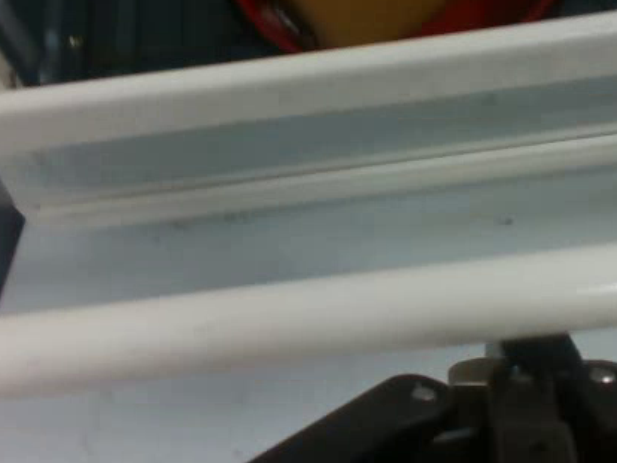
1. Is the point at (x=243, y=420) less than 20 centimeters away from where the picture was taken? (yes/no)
no
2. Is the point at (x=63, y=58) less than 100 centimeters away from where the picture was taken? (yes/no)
yes
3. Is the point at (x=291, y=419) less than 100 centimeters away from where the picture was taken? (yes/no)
yes
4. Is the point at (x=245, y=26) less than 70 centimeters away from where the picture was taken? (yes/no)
yes
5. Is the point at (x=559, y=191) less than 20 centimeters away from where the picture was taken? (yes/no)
no
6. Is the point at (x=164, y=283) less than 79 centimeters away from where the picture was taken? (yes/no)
yes
